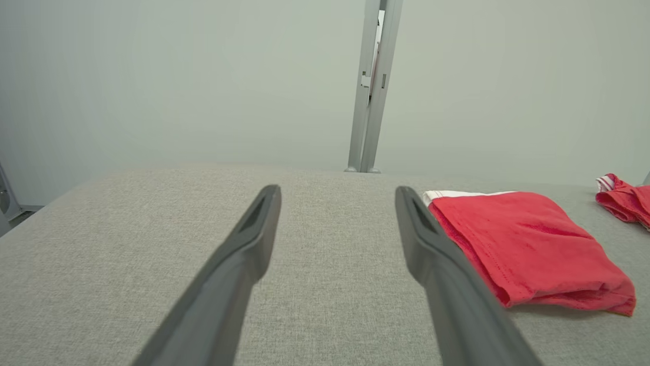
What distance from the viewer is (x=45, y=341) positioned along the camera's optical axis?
0.688 feet

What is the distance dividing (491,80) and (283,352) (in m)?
0.798

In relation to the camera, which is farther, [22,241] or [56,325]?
[22,241]

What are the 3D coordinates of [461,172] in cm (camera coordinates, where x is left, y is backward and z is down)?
(-41.3, -85.7, -3.3)

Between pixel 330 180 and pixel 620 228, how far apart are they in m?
0.436

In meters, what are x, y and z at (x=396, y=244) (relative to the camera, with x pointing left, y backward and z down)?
(-0.081, -0.324, 0.069)

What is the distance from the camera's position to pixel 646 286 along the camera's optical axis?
294mm

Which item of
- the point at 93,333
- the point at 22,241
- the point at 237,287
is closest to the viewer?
the point at 237,287

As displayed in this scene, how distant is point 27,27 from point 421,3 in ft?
2.998

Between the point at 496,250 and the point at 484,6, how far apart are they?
646 millimetres

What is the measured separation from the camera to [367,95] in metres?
0.741

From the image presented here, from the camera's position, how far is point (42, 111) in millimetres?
719

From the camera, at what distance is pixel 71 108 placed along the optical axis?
72.1 cm

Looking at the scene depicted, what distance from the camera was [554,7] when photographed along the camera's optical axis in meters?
0.653

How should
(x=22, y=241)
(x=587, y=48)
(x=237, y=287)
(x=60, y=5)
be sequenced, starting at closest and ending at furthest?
(x=237, y=287), (x=22, y=241), (x=60, y=5), (x=587, y=48)

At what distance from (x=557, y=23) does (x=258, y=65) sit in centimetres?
74.3

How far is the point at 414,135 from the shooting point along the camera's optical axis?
79.8 cm

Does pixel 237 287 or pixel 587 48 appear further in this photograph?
pixel 587 48

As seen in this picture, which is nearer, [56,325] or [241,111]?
[56,325]

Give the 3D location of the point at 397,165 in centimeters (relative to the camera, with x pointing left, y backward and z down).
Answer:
(-21.4, -84.0, -5.3)

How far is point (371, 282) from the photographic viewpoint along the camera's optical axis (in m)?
0.276

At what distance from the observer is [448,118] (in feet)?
2.547

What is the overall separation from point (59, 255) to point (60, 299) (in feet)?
0.228
